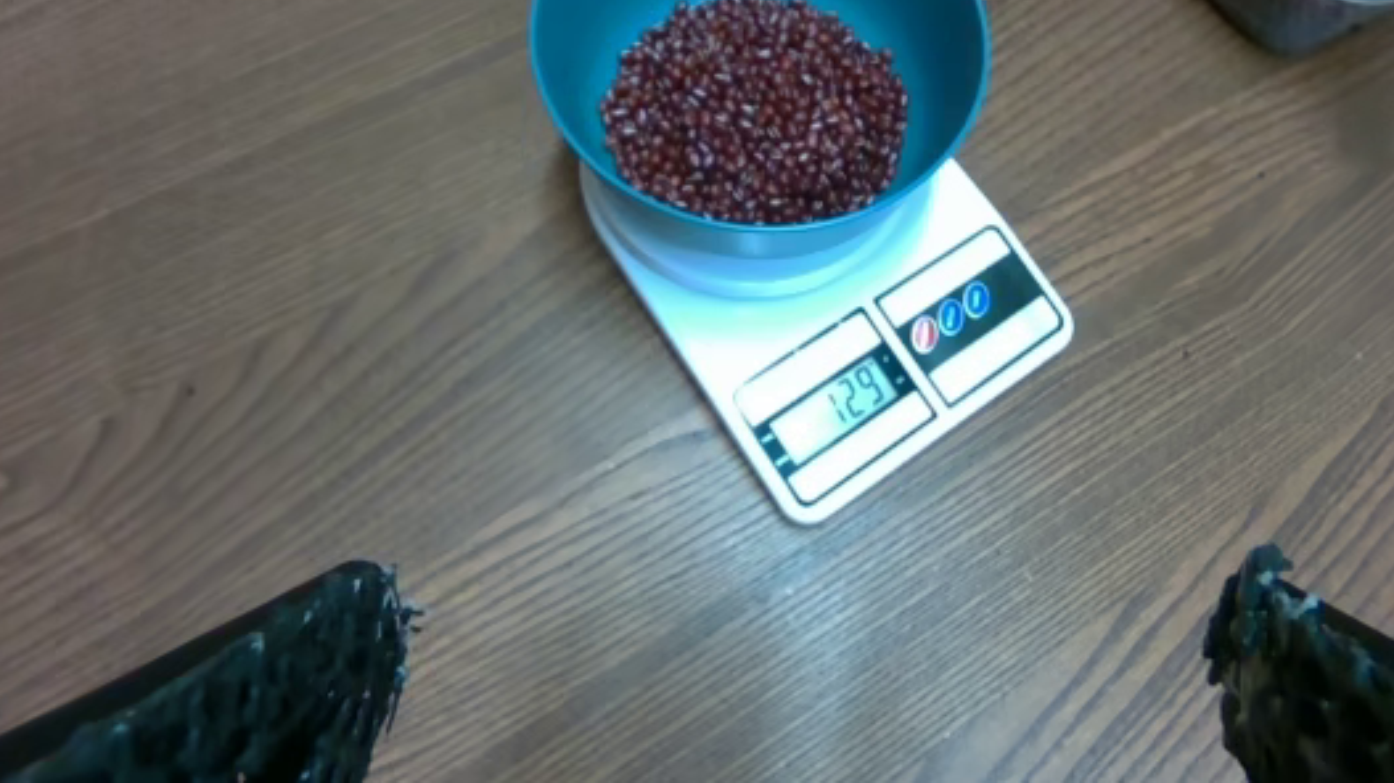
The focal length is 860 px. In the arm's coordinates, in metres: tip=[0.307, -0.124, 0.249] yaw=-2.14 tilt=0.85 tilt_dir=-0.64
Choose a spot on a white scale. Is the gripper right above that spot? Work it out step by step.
White scale: at (850, 345)
Going straight down, the gripper lands at: (755, 652)
Offset right in the image ≈ 0.034 m
Offset up in the image ≈ 0.118 m
Image right, in the arm's axes = (cos(yaw), sin(yaw)) = (cos(-2.14), sin(-2.14)) = (-0.539, -0.842)
Image up, in the arm's axes = (-sin(yaw), cos(yaw)) = (0.842, -0.539)
Move = offset right * image right + offset up * image up = 0.034 * (-0.539, -0.842) + 0.118 * (0.842, -0.539) = (0.081, -0.092) m
New position = tip + move = (0.307, -0.124) + (0.081, -0.092) = (0.388, -0.216) m
Distance to move = sqrt(0.081^2 + (-0.092)^2) = 0.123 m
Lined up (within 0.02 m)? 0.123 >= 0.02, so no
